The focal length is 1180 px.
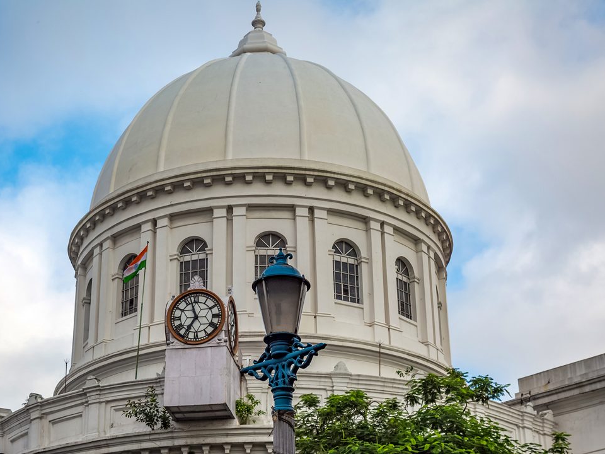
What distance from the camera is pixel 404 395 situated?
3492cm

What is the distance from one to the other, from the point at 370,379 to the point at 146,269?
10960 mm

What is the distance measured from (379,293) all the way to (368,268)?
3.50ft

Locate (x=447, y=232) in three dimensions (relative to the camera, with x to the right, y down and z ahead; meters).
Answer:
(5.75, 0.24, 46.85)

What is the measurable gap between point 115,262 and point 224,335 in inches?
474

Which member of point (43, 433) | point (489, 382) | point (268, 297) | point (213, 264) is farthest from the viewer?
point (213, 264)

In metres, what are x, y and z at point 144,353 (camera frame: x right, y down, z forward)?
(-5.36, 4.29, 39.86)

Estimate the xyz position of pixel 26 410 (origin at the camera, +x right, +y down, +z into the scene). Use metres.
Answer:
(-8.40, 5.59, 35.60)

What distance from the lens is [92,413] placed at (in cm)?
3392

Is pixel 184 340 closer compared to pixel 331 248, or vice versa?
pixel 184 340

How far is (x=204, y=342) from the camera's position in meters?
32.9

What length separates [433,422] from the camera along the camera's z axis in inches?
1033

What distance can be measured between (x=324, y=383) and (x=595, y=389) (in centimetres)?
1077

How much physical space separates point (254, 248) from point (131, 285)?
16.3 ft

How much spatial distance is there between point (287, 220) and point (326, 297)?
3290mm

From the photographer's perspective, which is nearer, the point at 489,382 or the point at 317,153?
the point at 489,382

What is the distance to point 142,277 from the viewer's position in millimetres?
42188

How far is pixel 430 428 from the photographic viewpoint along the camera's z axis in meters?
26.4

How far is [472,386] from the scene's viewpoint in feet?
96.6

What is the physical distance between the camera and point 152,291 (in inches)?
1644

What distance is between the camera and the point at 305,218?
138ft

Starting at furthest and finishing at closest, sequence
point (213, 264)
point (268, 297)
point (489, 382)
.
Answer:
point (213, 264) > point (489, 382) > point (268, 297)
